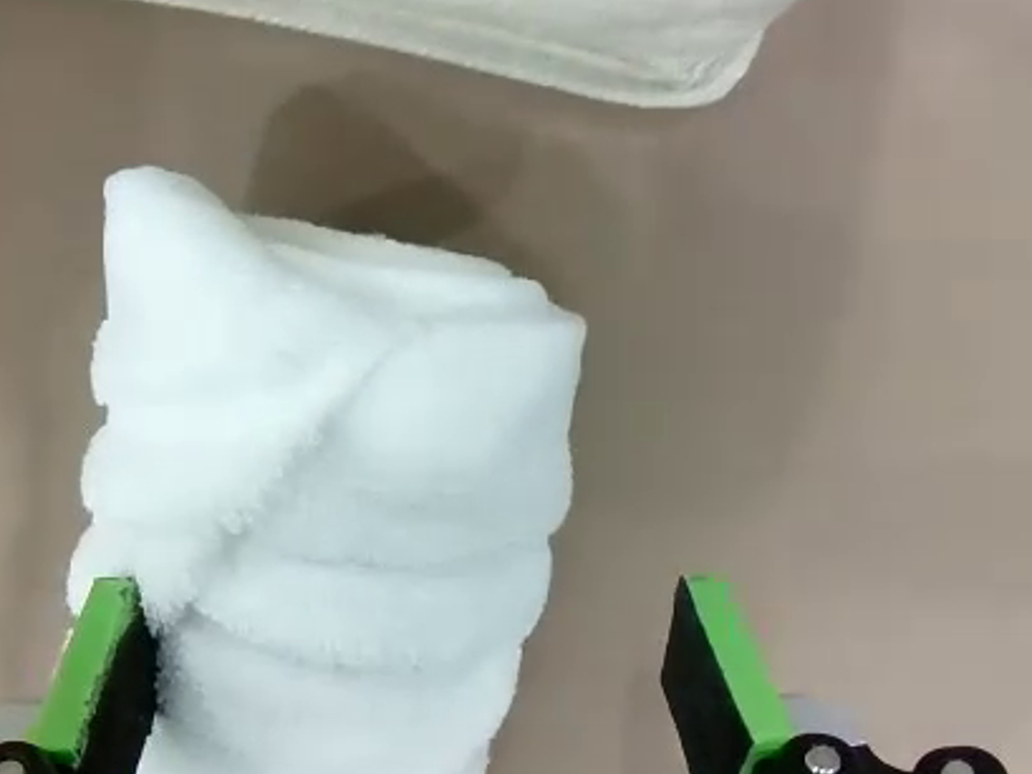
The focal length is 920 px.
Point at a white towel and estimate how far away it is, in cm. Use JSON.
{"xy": [336, 510], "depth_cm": 11.9}
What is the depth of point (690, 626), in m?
0.13
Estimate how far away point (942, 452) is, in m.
0.19
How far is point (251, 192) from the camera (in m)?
0.19
